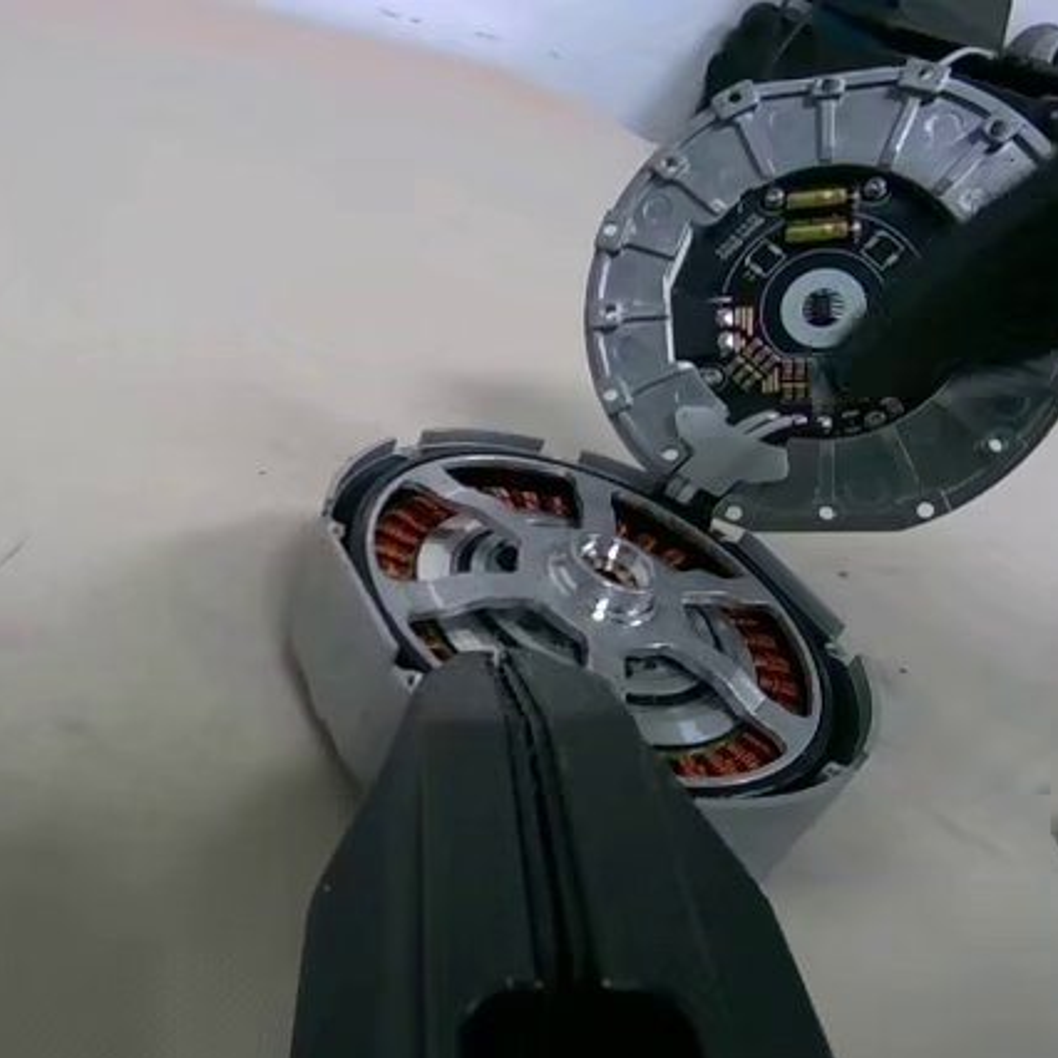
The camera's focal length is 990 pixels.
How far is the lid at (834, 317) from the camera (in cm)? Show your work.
Real span ≈ 7.3 cm
Edge pixels: (806, 80), (859, 526)
Span in the image = √((859 − 806)² + (526 − 80)²) = 449 px
Depth = focal length × real span ÷ span in the image = 990 × 7.3 ÷ 449 = 16.1 cm
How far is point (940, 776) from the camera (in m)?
0.20
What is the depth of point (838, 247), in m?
0.16
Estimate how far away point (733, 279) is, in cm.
16.8
